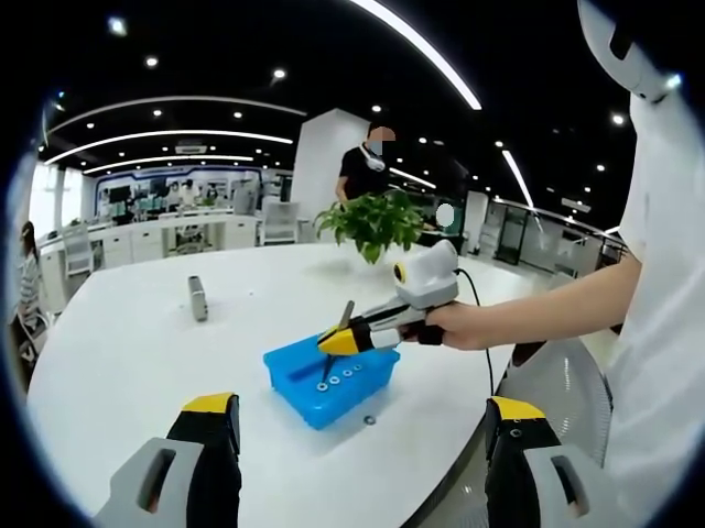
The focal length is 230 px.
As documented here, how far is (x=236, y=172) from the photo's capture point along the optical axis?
4.581 meters

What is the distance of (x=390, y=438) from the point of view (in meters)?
0.244

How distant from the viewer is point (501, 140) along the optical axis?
2.659 metres

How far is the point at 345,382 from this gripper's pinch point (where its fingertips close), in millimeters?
236

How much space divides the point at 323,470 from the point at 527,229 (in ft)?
20.030

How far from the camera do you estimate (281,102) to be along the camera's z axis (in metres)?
2.636

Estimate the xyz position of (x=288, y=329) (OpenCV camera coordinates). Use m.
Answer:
(-0.158, 0.087, 0.450)

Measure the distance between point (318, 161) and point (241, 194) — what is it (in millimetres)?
1220

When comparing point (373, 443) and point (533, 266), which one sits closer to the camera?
point (373, 443)

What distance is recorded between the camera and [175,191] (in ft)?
11.804

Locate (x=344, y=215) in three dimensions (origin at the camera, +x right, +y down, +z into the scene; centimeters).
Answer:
(-7.6, -25.6, 80.1)

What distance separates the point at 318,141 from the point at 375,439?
11.852ft

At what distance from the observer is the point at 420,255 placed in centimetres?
26.4

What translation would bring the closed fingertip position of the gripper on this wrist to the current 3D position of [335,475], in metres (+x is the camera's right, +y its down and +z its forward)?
(-0.035, 0.142, 0.070)

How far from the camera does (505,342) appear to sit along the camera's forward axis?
0.832ft

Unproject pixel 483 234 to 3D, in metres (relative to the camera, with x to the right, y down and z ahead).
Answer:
(2.938, -1.302, 5.205)

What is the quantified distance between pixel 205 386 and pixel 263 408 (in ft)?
0.327

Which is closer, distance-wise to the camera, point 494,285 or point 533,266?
point 494,285

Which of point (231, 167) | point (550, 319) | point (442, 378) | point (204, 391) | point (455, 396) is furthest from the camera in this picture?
point (231, 167)

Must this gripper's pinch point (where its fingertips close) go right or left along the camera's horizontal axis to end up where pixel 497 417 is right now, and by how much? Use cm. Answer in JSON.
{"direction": "right", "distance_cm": 5.5}

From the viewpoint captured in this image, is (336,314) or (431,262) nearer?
(431,262)

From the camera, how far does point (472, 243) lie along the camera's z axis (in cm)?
525.5

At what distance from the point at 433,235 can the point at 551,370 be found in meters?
1.723

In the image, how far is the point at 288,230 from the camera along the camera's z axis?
111.98 inches

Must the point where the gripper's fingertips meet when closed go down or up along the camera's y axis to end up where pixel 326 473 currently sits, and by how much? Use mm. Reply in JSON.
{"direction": "down", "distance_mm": 140}

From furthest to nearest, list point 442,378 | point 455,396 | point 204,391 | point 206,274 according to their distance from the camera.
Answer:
point 206,274 > point 442,378 > point 455,396 > point 204,391

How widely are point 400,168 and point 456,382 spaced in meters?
5.201
